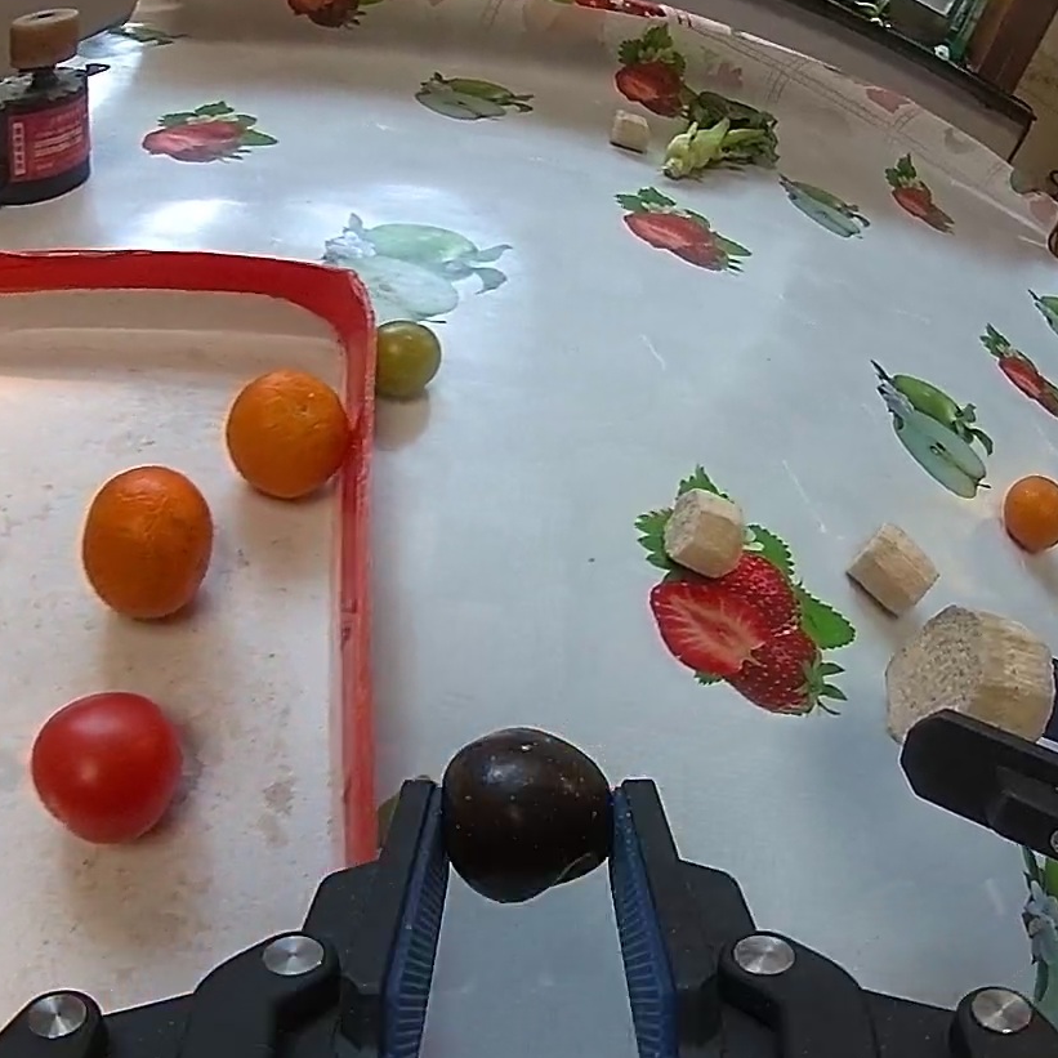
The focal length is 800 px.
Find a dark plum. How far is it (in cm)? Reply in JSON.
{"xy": [527, 812], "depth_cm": 11.1}
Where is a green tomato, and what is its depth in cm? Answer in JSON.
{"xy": [407, 358], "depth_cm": 25.1}
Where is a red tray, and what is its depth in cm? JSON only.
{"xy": [356, 473], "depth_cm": 20.4}
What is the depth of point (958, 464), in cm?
34.1
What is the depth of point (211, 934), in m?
0.149
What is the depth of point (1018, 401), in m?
0.413
